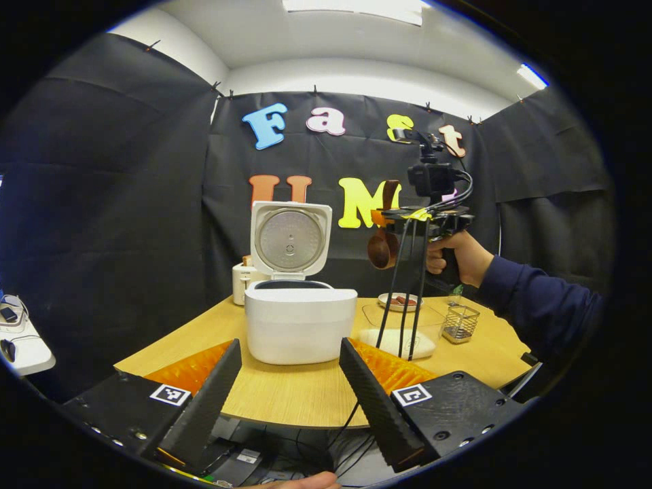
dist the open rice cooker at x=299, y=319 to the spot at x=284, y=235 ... 31.3 cm
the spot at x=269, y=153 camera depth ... 101.5 cm
